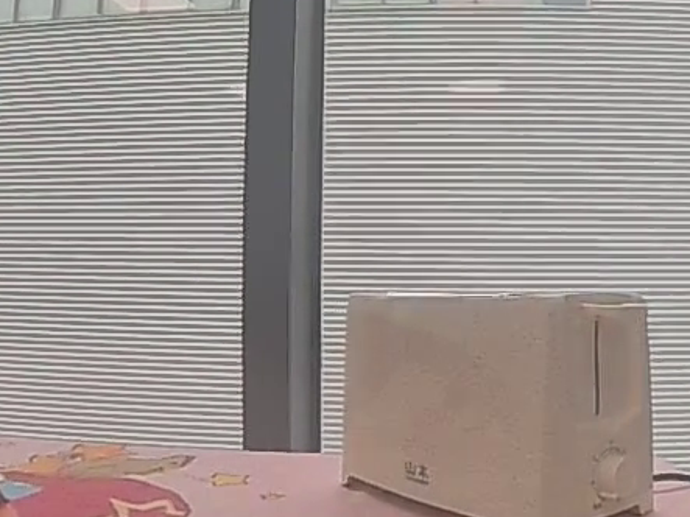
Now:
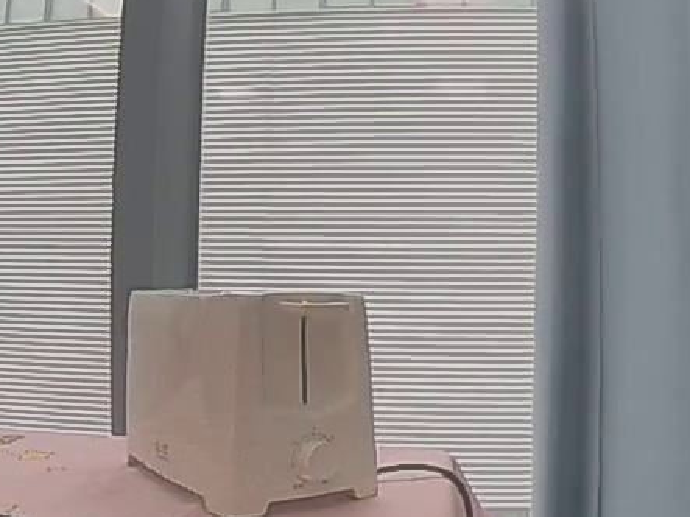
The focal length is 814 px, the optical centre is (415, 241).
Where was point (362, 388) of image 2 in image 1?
[642, 397]
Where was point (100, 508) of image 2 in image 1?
out of view
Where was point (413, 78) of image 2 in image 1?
[555, 73]
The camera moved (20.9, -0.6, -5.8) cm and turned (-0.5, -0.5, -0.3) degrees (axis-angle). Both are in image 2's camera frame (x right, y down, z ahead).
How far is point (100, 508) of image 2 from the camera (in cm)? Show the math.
In image 1: out of view, so can't triangulate
Depth ≈ 56.5 cm
